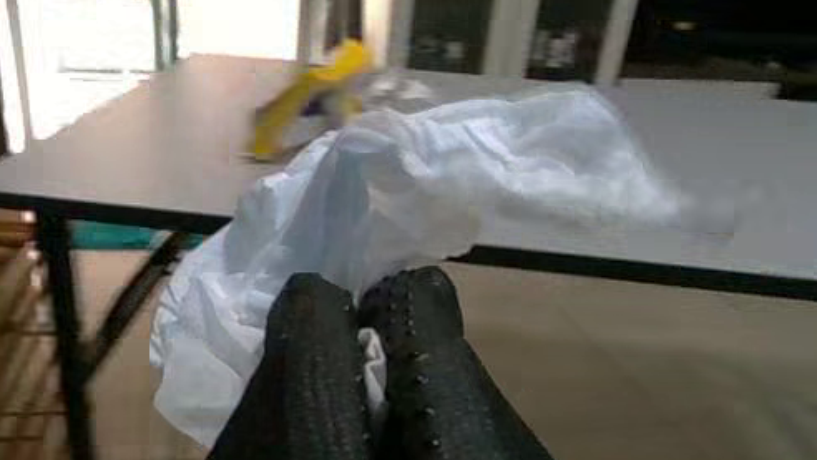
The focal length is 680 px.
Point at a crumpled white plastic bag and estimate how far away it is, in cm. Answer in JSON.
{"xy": [444, 201], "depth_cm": 9.9}
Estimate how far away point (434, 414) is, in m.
0.063
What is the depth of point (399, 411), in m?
0.066
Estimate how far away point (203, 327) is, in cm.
11.7
